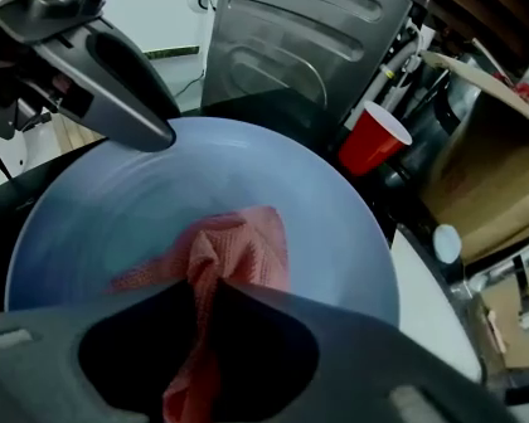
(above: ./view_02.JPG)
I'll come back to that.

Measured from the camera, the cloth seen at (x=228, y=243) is one hundred twenty millimetres away.
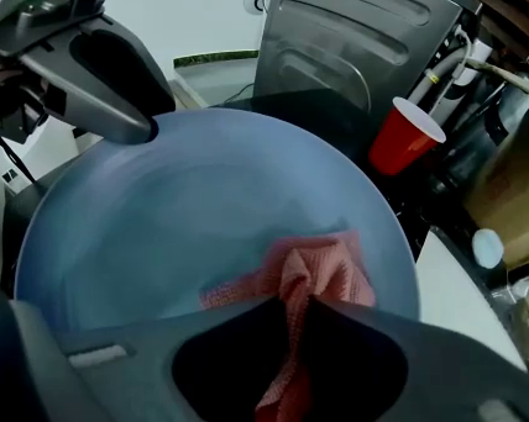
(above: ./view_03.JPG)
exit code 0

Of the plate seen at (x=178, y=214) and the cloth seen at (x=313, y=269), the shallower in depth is the cloth.
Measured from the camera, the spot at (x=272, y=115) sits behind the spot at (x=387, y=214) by one hundred two millimetres.
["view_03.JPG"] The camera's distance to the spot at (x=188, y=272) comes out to one hundred nineteen millimetres.
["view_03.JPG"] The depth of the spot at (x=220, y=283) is one hundred twenty-three millimetres.
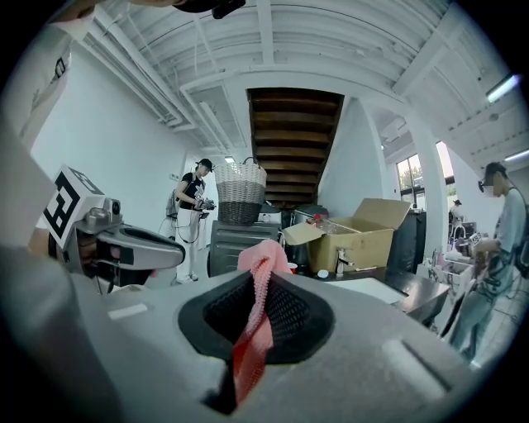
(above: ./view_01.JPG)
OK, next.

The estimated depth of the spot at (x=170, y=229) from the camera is one thousand eight hundred twenty-seven millimetres.
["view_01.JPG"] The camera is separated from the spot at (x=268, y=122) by one thousand five hundred sixty-five millimetres.
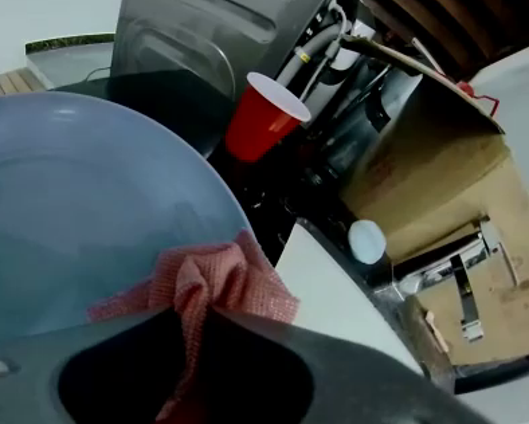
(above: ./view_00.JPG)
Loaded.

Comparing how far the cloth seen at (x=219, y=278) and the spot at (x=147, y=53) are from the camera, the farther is the spot at (x=147, y=53).
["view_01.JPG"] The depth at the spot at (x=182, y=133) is one thousand eight hundred eighty millimetres.
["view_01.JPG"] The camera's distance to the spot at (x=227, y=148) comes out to two thousand five hundred eighty-eight millimetres.
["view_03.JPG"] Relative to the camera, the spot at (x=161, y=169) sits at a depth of one hundred forty-four millimetres.
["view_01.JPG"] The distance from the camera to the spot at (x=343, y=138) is one thousand four hundred seventy-one millimetres.
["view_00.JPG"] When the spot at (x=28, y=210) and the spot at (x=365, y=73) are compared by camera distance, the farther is the spot at (x=365, y=73).
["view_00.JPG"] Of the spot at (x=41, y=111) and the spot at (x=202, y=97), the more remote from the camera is the spot at (x=202, y=97).
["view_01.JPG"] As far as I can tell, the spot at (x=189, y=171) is two thousand two hundred eighty-nine millimetres from the camera.
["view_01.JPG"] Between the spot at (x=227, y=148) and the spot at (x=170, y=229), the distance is two thousand six millimetres.
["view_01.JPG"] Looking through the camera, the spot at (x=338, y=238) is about six hundred ninety-nine millimetres away.
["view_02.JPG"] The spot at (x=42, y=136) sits six hundred thirty-nine millimetres from the camera.
